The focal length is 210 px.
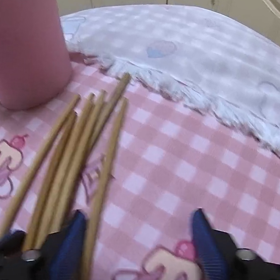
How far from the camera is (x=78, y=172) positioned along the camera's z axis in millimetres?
135

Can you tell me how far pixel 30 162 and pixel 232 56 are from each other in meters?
0.215

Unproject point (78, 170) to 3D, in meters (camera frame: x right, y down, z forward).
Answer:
(-0.040, 0.019, 0.134)

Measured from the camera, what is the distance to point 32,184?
0.130 metres

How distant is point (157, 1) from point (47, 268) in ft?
4.194

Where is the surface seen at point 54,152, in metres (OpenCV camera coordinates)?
(-0.060, 0.008, 0.142)

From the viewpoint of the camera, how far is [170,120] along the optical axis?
0.157 m

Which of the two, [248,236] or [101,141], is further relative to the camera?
[101,141]

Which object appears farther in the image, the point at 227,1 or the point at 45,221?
the point at 227,1

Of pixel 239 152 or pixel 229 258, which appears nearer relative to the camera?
pixel 229 258

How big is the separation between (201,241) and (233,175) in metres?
0.057

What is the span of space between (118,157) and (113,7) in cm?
25.3

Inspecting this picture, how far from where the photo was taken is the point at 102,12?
0.267 meters

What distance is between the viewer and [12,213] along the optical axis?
0.385 ft

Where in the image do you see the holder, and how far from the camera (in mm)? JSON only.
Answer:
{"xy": [16, 38], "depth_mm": 116}

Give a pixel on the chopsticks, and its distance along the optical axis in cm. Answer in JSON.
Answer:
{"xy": [82, 147], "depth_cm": 14.1}

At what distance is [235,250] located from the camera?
2.94 inches

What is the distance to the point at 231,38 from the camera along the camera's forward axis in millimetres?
226

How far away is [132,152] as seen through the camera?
0.469ft
